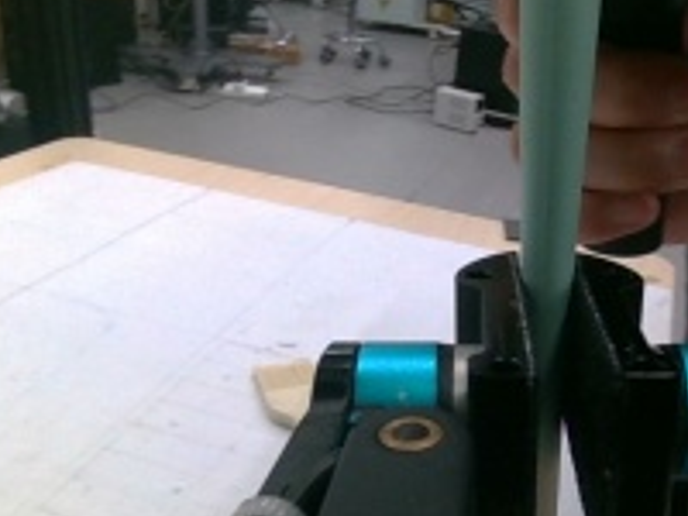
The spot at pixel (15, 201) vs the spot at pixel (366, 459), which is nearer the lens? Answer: Of the spot at pixel (15, 201) and the spot at pixel (366, 459), the camera is closer to the spot at pixel (366, 459).
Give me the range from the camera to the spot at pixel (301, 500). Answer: In camera coordinates, the spot at pixel (301, 500) has a depth of 7.0 centimeters.
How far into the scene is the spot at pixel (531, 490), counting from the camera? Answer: The scene depth at the spot at pixel (531, 490) is 8.0 centimeters.
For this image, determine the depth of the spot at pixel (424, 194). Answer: The depth of the spot at pixel (424, 194) is 236.2 centimeters.
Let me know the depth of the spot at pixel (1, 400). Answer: The depth of the spot at pixel (1, 400) is 36.9 centimeters.
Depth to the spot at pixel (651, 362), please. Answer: The distance between the lens and the spot at pixel (651, 362) is 7.4 centimeters.
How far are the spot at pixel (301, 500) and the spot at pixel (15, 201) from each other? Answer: A straight line from the spot at pixel (301, 500) to the spot at pixel (15, 201) would be 56.6 centimeters long.
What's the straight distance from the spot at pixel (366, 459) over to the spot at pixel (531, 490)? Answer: The straight-line distance between the spot at pixel (366, 459) and the spot at pixel (531, 490) is 2.4 centimeters.
